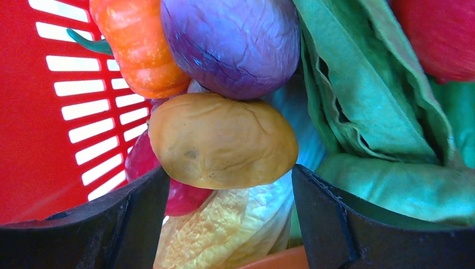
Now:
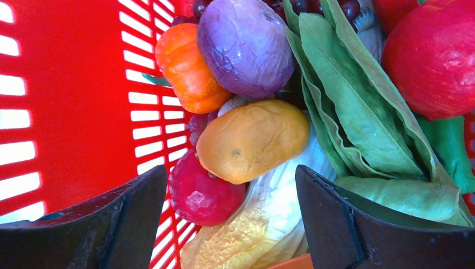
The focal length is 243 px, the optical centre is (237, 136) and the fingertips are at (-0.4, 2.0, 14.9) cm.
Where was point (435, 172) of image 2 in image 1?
[453, 154]
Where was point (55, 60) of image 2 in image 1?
out of view
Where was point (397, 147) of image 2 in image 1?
[406, 123]
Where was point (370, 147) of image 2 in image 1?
[371, 123]
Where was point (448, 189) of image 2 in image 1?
[471, 178]
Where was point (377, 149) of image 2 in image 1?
[381, 125]
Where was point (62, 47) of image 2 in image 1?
out of view
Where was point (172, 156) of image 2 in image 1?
[129, 134]
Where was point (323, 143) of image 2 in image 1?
[314, 113]
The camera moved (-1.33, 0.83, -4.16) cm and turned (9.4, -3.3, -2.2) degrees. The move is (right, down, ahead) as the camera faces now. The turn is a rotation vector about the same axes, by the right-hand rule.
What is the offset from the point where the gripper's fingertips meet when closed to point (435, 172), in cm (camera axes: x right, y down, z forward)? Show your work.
Same point in image 1: (453, 154)
Lens distortion: small
Corrected for the turn = (453, 154) rotated by (-9.4, 3.3, 2.2) degrees = (485, 207)
Disparity in x = 485 - 435 = 50 px
Pixels from centre = 485 - 237 = 248 px
Depth = (focal length · move right - pixels from centre · move ahead) / disparity = (243 · (-1.33) - 248 · (-4.16)) / 50 = (-323.19 - (-1031.68)) / 50 = 708.49 / 50 = 14.2 cm
Right of the camera ≈ 11.8 cm
Down from the camera ≈ 2.1 cm
From the fingertips = (right, down, depth) - fingertips = (11.8, 2.1, 14.2) - (-0.4, 2.0, 14.9) = (12.2, 0.1, -0.7) cm
Would the fingertips close on that exact spot? no
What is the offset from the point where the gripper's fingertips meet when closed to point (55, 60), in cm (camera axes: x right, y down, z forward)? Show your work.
Same point in image 1: out of view, so can't triangulate
Estimated depth ≈ 13.3 cm
Right of the camera = (x - centre x) · depth / focal length = (55 - 237) · 13.3 / 243 = -10.0 cm
Down from the camera = (y - centre y) · depth / focal length = (60 - 136) · 13.3 / 243 = -4.2 cm
From the fingertips = (right, down, depth) - fingertips = (-10.0, -4.2, 13.3) - (-0.4, 2.0, 14.9) = (-9.6, -6.2, -1.6) cm
Would the fingertips close on that exact spot? no
